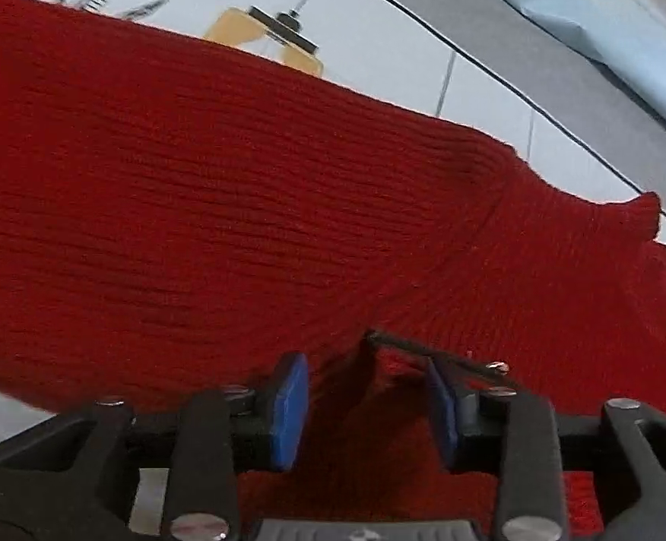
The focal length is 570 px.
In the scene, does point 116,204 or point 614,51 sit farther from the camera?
point 614,51

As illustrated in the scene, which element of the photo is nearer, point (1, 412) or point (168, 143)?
point (1, 412)

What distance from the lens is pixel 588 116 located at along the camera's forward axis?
1.241 feet

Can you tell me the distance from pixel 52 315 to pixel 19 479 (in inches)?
4.39

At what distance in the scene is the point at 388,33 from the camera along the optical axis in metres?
0.304

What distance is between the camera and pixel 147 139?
0.200 meters

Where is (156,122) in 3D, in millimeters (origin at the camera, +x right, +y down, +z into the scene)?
(-68, -55, 203)

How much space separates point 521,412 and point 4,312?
0.154m

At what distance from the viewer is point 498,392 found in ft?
0.346

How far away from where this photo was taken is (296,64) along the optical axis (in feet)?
0.867

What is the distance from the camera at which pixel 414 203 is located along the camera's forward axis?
0.805 feet

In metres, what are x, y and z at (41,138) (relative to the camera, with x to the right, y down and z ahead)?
(-0.106, -0.046, 0.182)

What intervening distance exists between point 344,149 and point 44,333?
14.2cm

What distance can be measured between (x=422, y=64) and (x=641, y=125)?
0.235 meters

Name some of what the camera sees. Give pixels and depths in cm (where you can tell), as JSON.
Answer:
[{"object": "small tag", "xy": [432, 351]}, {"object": "red knit sweater", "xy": [97, 176], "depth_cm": 18.8}]

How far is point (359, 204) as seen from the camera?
0.760 feet

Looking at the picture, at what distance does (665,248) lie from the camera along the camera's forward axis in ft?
1.117

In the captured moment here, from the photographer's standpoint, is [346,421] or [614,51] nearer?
[346,421]
